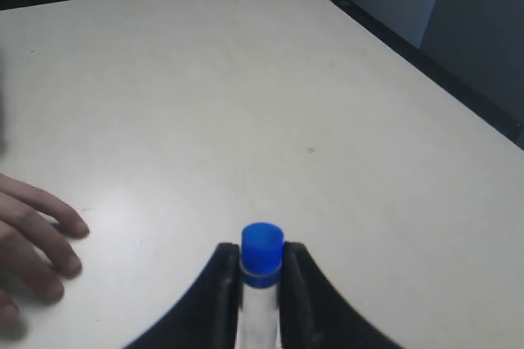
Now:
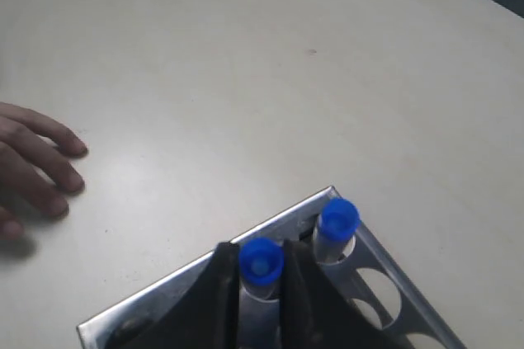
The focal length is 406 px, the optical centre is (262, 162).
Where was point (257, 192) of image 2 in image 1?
hidden
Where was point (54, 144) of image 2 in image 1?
[56, 222]
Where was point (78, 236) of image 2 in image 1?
[71, 321]
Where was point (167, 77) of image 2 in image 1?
[170, 161]
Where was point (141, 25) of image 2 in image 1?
[150, 105]
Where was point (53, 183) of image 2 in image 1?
[51, 264]
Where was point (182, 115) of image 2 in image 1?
[181, 201]
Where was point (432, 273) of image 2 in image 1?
out of view
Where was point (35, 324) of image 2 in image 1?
out of view
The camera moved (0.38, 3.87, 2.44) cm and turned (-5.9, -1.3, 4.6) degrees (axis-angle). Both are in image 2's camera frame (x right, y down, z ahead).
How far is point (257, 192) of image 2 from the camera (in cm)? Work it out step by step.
Match in image 1: hidden, so can't triangulate
Estimated depth ≈ 27.0 cm
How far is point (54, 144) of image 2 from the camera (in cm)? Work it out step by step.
Match in image 1: (56, 222)
Lens distortion: small
Without the rotation = (56, 222) rotated by (5.9, 1.3, -4.6) degrees = (73, 195)
Shift in y = 195 - 144 = 51 px
Pixels from centre = 195 - 162 = 33 px
Depth = (focal length · move down - pixels from centre · move ahead) / shift = (406 · 3.87 - 33 · 2.44) / 51 = (1571.22 - 80.52) / 51 = 1490.7 / 51 = 29.2 cm
